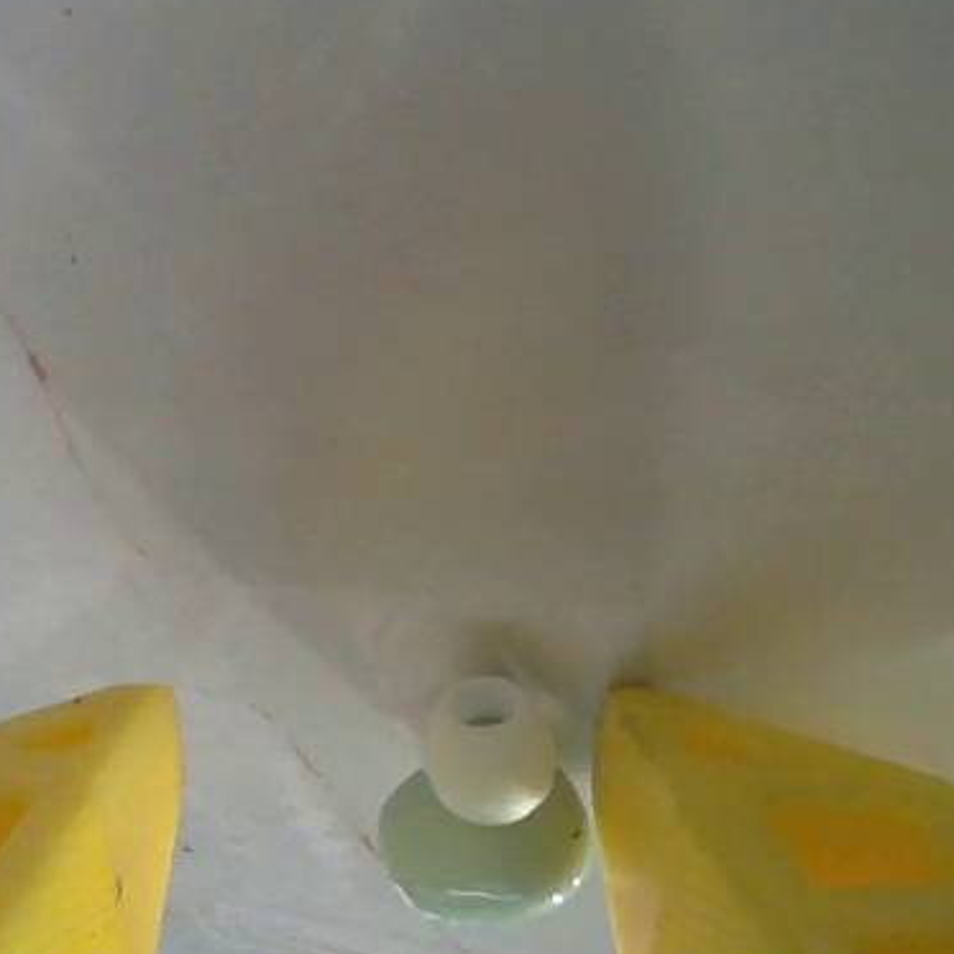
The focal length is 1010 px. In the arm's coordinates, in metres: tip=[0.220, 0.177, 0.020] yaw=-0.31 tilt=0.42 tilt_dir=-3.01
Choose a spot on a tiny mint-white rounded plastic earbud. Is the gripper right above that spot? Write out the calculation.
Tiny mint-white rounded plastic earbud: at (484, 799)
Where the gripper would land: (410, 687)
Gap right in the picture ≈ 0.011 m
Gap up in the picture ≈ 0.002 m
Picture right, in the arm's axes = (cos(yaw), sin(yaw)) = (cos(-0.31), sin(-0.31)) = (0.952, -0.305)
Picture up, in the arm's axes = (-sin(yaw), cos(yaw)) = (0.305, 0.952)
Move = gap right · picture right + gap up · picture up = 0.011 · (0.952, -0.305) + 0.002 · (0.305, 0.952) = (0.011, -0.001) m
Goal = tip + move = (0.220, 0.177) + (0.011, -0.001) = (0.231, 0.176) m
Length of the move = √(0.011² + (-0.001)²) = 0.011 m
Lined up (within 0.02 m)? 0.011 < 0.02, so yes
